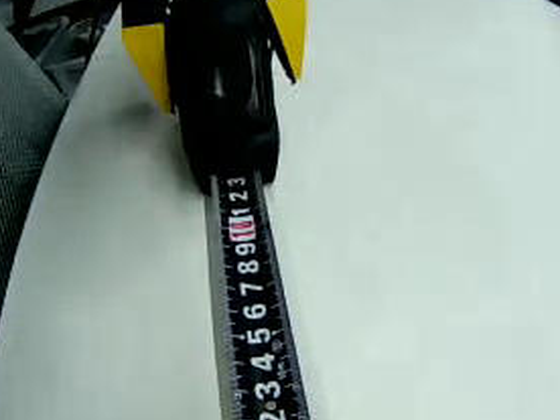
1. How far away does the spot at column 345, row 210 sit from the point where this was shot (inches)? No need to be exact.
8 inches
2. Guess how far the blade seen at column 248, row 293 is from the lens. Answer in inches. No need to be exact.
6 inches
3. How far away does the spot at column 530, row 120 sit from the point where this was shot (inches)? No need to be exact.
10 inches
